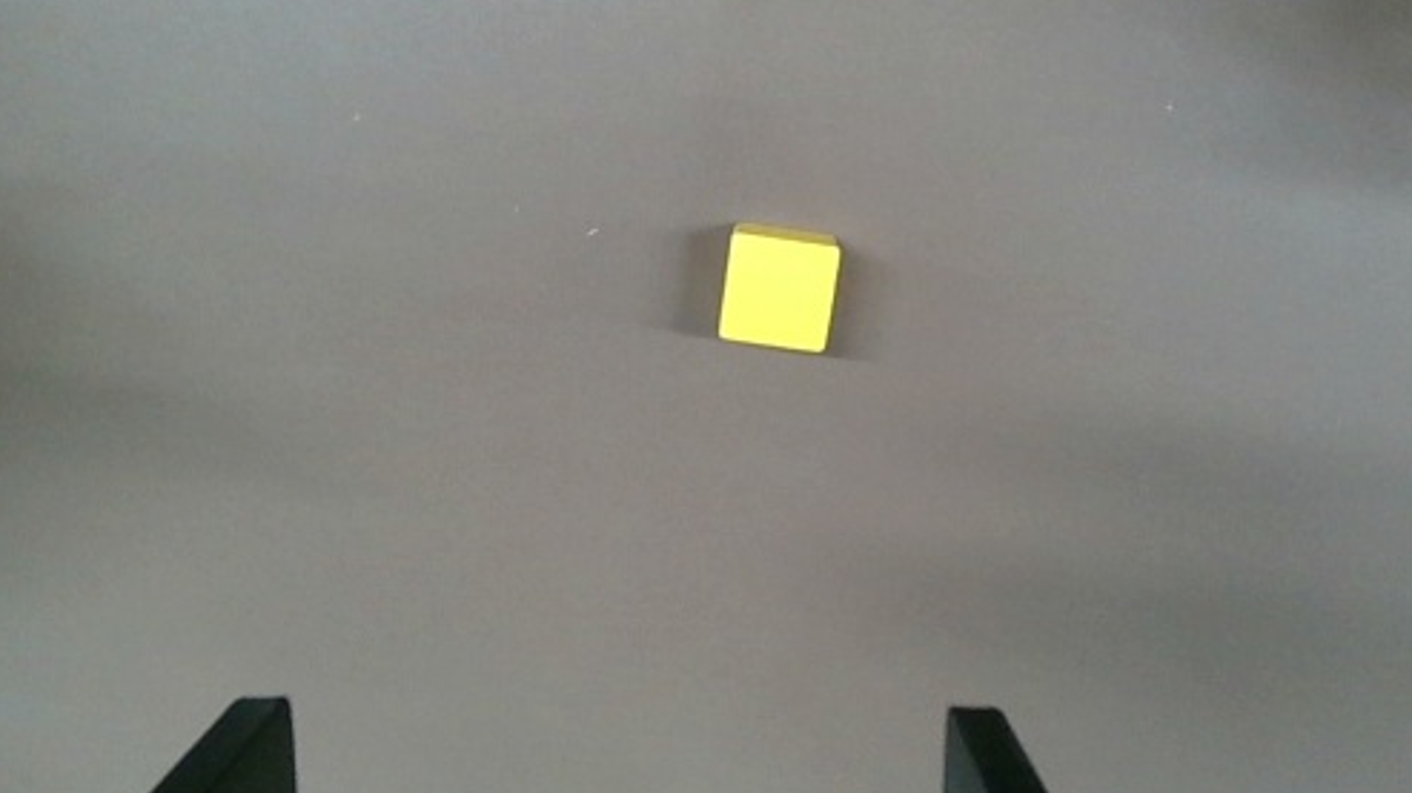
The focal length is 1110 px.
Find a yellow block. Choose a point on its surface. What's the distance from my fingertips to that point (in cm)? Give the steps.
Where the fingertips would meet: at (630, 734), depth ≈ 16.4 cm
Yellow block: at (783, 270), depth ≈ 51.1 cm
Ahead = object depth - fingertip depth = 51.1 - 16.4 = 34.7 cm
Right of the fingertips ≈ 4.8 cm
Down from the fingertips ≈ -8.7 cm
Total distance = √(ahead² + right² + down²) = √(34.7² + 4.8² + (-8.7)²) = 36.1 cm
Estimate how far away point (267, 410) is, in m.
0.590
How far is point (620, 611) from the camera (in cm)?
59.8
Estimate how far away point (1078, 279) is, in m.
0.545
